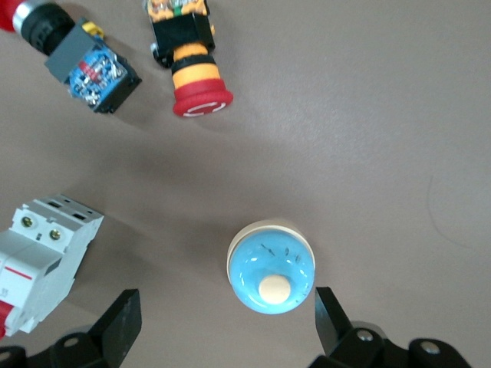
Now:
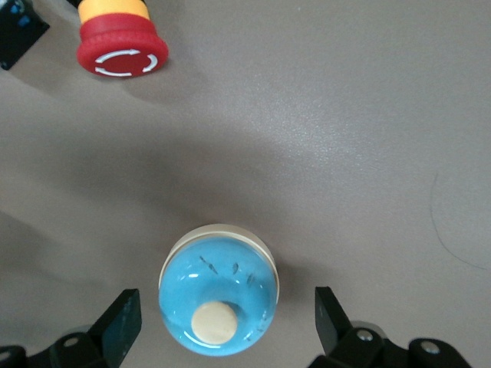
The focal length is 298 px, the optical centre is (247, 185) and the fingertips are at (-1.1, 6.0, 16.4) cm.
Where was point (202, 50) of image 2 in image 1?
[253, 92]
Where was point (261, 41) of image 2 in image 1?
[297, 83]
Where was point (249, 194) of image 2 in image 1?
[291, 196]
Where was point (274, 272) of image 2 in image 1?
[311, 253]
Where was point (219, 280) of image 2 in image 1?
[276, 260]
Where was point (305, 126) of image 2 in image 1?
[331, 145]
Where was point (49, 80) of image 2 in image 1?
[141, 118]
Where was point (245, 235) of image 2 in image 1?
[289, 228]
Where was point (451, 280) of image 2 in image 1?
[444, 257]
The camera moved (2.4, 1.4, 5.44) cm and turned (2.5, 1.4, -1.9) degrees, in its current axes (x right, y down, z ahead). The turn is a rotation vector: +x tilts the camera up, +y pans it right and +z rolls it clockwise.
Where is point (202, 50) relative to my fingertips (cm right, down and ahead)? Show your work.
Same point in image 1: (253, 92)
Lens distortion: small
Corrected for the turn = (253, 92) rotated by (-2.5, -1.4, 1.9) degrees = (249, 106)
Disparity in y = 106 - 50 = 56 px
Pixels from centre = 106 - 185 = -79 px
Depth = (focal length × move down - pixels from centre × move ahead) / disparity = (298 × 1.4 - (-79) × 5.44) / 56 = (417.2 - (-429.76)) / 56 = 846.96 / 56 = 15.1 cm
Right of the camera = (x - centre x) × depth / focal length = (202 - 247) × 15.1 / 298 = -2.3 cm
Down from the camera = (y - centre y) × depth / focal length = (50 - 185) × 15.1 / 298 = -6.8 cm
Offset = (right, down, depth) - fingertips = (-2.3, -6.8, 15.1) - (-1.1, 6.0, 16.4) = (-1.2, -12.8, -1.3) cm
Between the fingers? no
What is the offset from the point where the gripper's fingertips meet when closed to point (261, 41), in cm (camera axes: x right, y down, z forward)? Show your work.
Same point in image 1: (297, 83)
Lens distortion: small
Corrected for the turn = (297, 83) rotated by (-2.5, -1.4, 1.9) degrees = (292, 99)
Disparity in y = 99 - 41 = 58 px
Pixels from centre = 99 - 185 = -86 px
Depth = (focal length × move down - pixels from centre × move ahead) / disparity = (298 × 1.4 - (-86) × 5.44) / 58 = (417.2 - (-467.84)) / 58 = 885.04 / 58 = 15.3 cm
Right of the camera = (x - centre x) × depth / focal length = (261 - 247) × 15.3 / 298 = 0.7 cm
Down from the camera = (y - centre y) × depth / focal length = (41 - 185) × 15.3 / 298 = -7.4 cm
Offset = (right, down, depth) - fingertips = (0.7, -7.4, 15.3) - (-1.1, 6.0, 16.4) = (1.8, -13.4, -1.1) cm
Between the fingers? no
